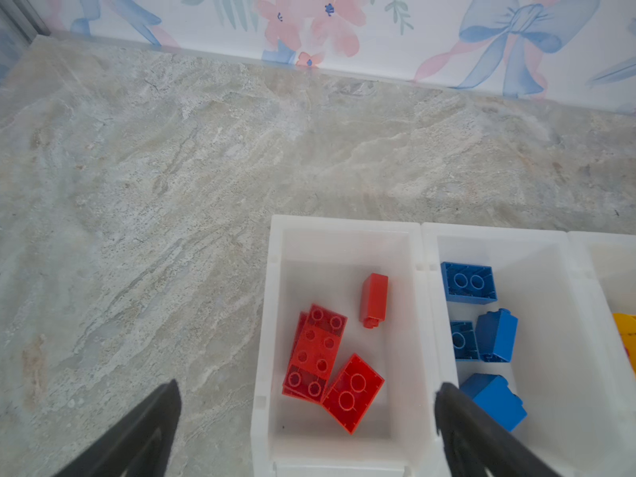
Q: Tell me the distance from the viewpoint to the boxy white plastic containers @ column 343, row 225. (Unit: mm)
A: 215 millimeters or so.
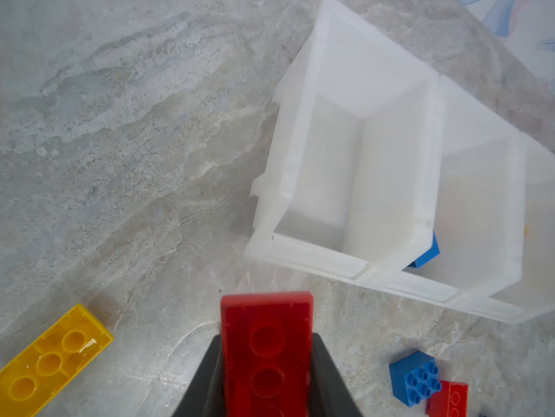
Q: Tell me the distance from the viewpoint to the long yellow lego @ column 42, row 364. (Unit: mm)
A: 133 millimeters or so.
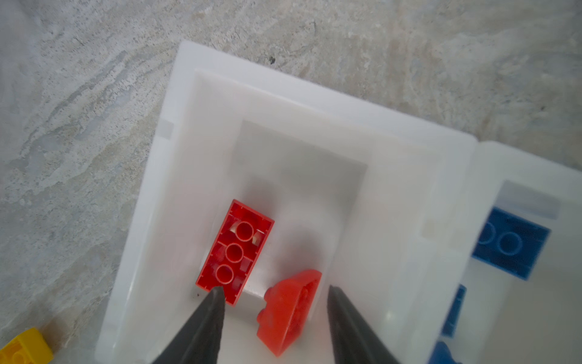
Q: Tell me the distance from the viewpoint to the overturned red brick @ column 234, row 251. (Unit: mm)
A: 143 millimeters or so.
